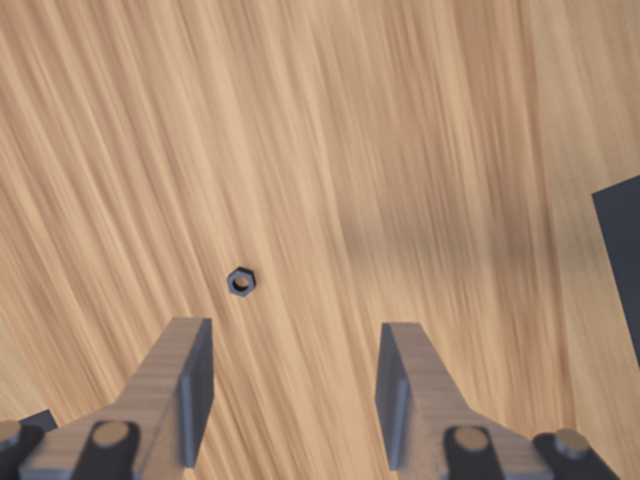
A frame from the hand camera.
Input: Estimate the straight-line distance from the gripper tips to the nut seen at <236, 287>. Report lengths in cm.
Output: 7.5
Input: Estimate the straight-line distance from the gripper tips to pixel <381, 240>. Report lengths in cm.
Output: 7.6
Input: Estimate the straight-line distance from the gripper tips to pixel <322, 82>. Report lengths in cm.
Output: 9.4
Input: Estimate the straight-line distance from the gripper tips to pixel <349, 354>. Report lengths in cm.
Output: 8.5
